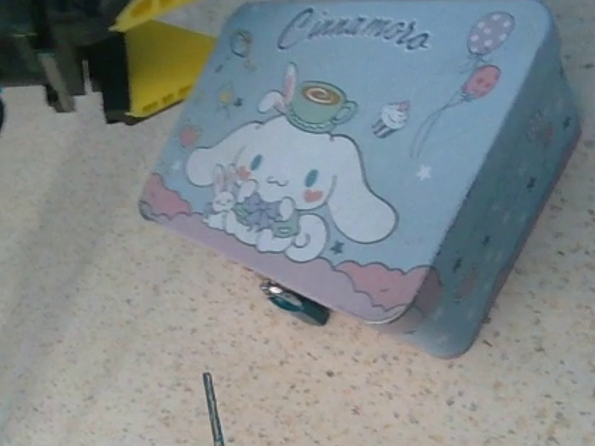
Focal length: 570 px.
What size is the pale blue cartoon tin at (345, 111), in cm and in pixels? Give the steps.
Physical size: about 18.2 cm
Edges: (217, 45), (538, 212)
Apparent size = sqrt((538 - 217)^2 + (212 - 45)^2) = 362 px
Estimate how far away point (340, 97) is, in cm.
24.1
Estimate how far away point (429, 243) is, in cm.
19.6
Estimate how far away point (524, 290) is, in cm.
24.3
